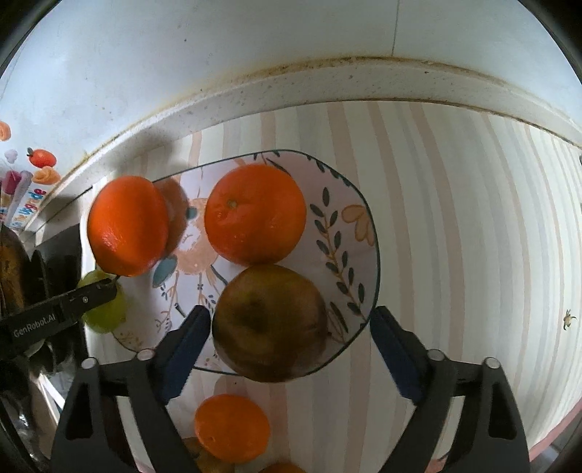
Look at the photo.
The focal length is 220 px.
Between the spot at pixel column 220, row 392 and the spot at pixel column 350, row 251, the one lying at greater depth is the spot at pixel column 220, row 392.
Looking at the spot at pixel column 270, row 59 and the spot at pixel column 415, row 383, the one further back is the spot at pixel column 270, row 59.
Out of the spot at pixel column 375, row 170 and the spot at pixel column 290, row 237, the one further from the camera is the spot at pixel column 375, row 170.
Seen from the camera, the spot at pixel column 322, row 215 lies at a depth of 15.6 centimetres.
